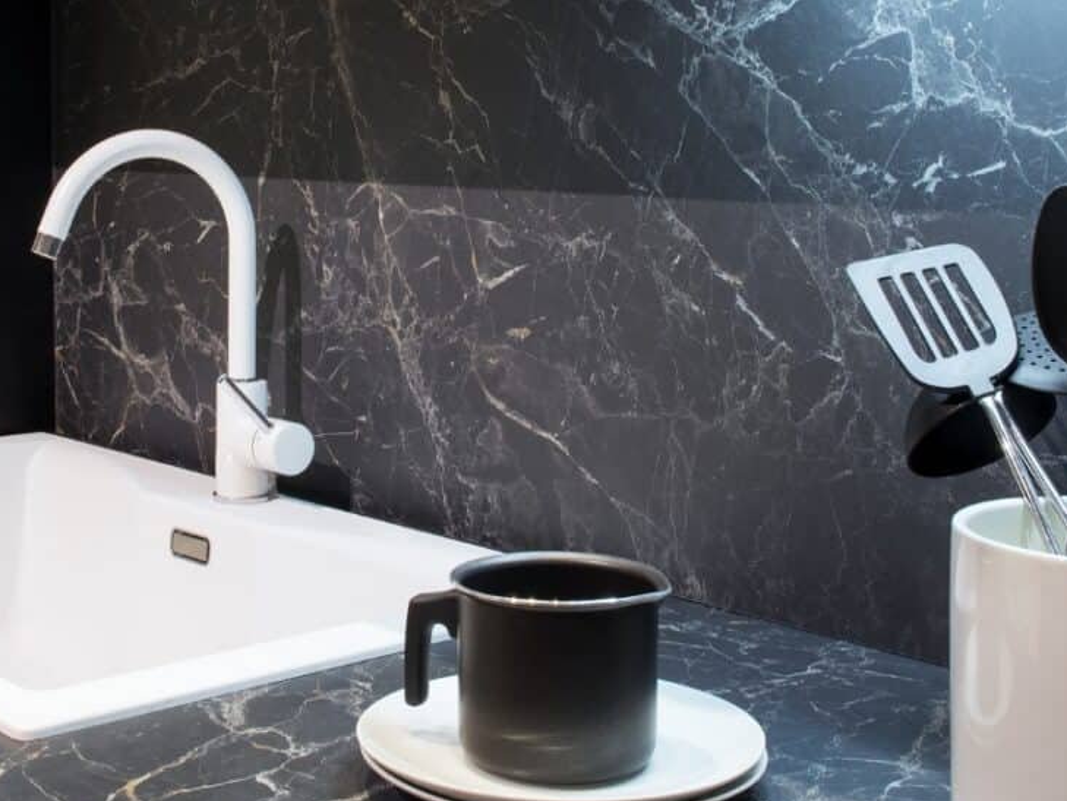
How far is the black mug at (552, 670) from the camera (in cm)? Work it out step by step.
Edge pixels: (403, 668), (658, 668)
Physical span ~ 14.4 cm
Apparent span = 658 - 403 = 255 px
Focal length ~ 1790 px
Depth = focal length * physical span / apparent span = 1790 * 14.4 / 255 = 101.1 cm
